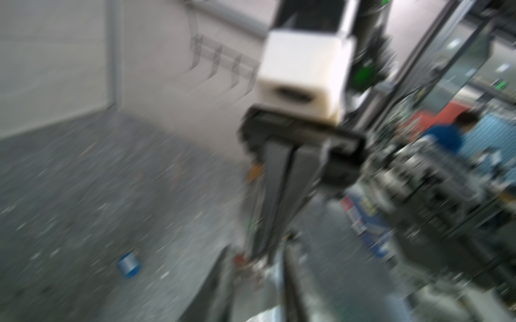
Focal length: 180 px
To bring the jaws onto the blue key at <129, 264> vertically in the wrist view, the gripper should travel 265 mm down.
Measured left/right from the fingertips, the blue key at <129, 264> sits 256 mm left.
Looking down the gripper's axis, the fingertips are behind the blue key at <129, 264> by 172 mm.
